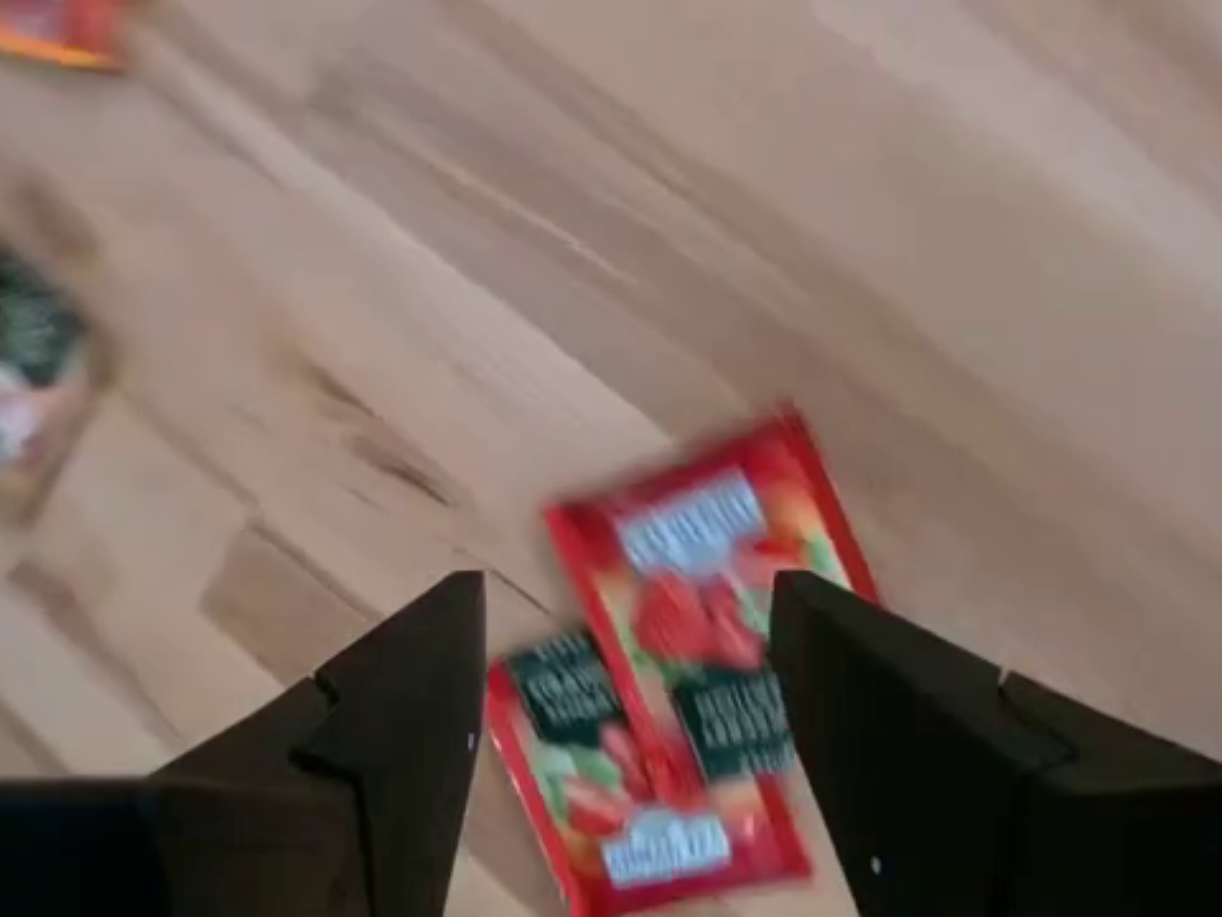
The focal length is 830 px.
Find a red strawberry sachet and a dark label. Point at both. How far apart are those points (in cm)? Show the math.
Red strawberry sachet: pixel (642, 854), depth ≈ 20.6 cm
Dark label: pixel (729, 701), depth ≈ 19.0 cm
Gap in the image plane ≈ 4.7 cm
Depth gap = 20.6 - 19.0 = 1.6 cm
Straight-line distance = √(gap in the image plane² + depth gap²) = √(4.7² + 1.6²) = 5.0 cm
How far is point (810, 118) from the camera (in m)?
0.170
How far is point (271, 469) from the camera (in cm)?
22.9
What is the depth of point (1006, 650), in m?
0.176
